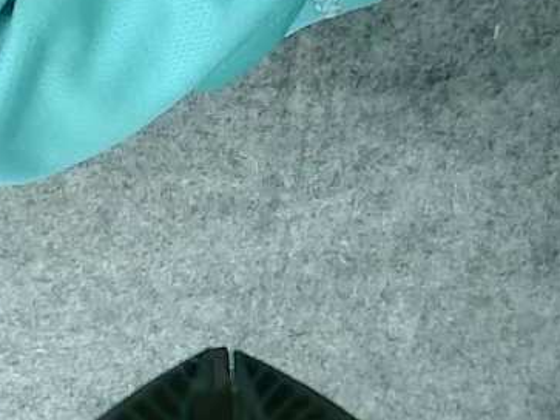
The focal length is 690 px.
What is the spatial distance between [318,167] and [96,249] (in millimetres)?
75

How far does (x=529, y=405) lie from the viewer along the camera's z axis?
22.8 centimetres

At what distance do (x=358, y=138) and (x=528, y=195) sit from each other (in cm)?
5.4

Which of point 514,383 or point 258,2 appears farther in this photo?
point 514,383

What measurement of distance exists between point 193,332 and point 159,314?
13mm

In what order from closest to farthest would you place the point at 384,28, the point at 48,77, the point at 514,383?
the point at 48,77 → the point at 384,28 → the point at 514,383

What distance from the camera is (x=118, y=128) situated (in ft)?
0.599

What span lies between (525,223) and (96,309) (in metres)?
0.138

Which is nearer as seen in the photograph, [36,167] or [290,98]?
[36,167]

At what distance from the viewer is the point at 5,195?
0.710 ft

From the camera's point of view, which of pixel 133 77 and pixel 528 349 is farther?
pixel 528 349

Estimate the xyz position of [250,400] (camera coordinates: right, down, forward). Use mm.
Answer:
(-5, 32, 115)

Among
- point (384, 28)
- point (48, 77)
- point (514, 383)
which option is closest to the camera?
point (48, 77)

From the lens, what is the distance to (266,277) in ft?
0.723

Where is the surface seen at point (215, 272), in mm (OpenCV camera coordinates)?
(-21, 20, 220)

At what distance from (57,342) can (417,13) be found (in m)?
0.152

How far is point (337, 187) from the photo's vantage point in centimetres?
21.3

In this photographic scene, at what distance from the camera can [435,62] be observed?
203 millimetres

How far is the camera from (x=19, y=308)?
22.6cm

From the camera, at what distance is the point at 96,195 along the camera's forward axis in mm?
216

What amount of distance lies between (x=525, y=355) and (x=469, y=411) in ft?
0.085

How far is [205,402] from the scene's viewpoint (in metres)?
0.117

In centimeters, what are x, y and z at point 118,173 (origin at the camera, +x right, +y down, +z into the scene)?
(-5.0, -1.1, 21.4)
